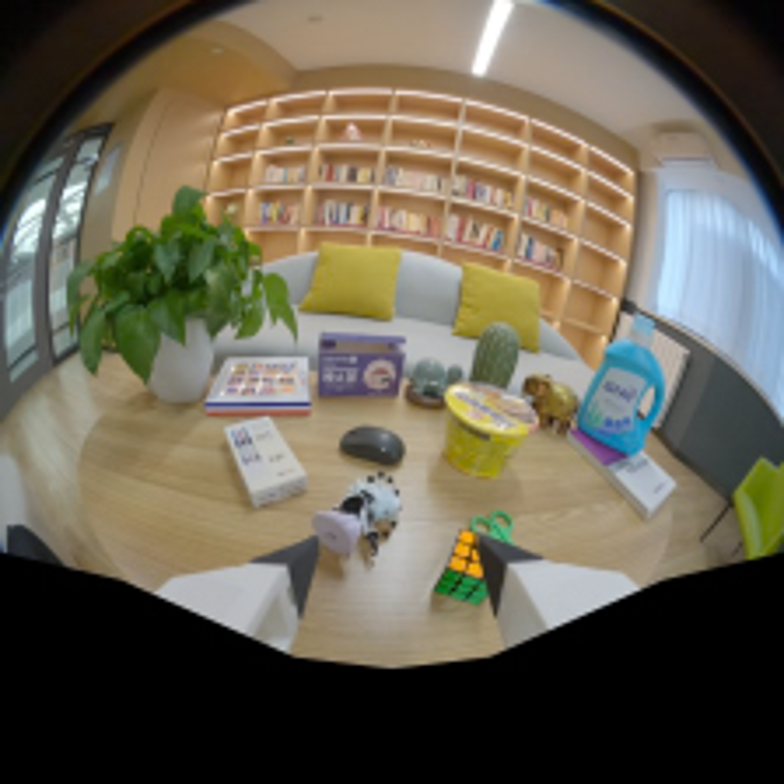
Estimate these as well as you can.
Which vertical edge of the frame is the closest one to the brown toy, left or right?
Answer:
right
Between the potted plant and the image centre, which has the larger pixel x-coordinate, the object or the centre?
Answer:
the centre
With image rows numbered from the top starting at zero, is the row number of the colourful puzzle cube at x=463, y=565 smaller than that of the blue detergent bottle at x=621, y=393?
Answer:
no
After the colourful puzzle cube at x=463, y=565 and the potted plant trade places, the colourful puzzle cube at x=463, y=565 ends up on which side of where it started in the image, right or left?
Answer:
left
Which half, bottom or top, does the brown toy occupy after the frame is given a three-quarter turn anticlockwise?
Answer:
bottom
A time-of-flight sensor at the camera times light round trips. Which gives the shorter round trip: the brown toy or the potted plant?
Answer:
the potted plant
